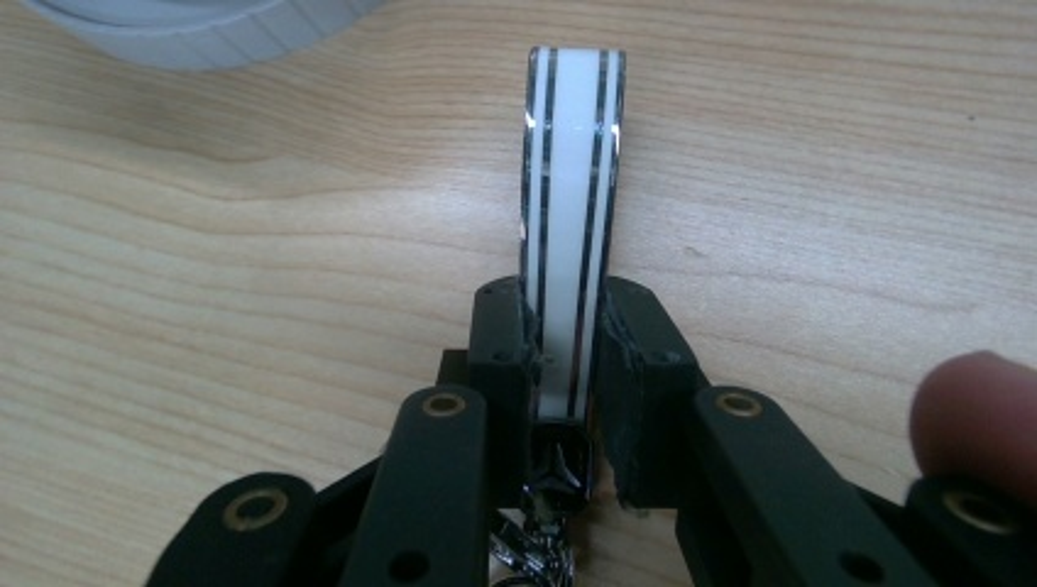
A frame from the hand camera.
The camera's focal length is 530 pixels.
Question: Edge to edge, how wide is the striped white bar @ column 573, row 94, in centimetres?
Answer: 1.3 cm.

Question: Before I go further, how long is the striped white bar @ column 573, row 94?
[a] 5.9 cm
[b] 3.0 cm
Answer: a

